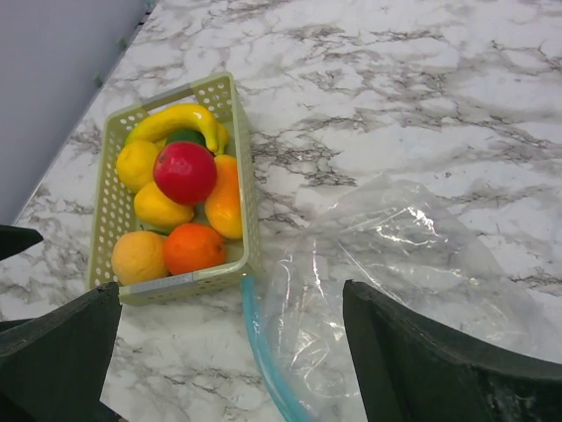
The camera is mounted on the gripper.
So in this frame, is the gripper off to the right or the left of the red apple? right
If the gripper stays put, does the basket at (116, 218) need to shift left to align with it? no
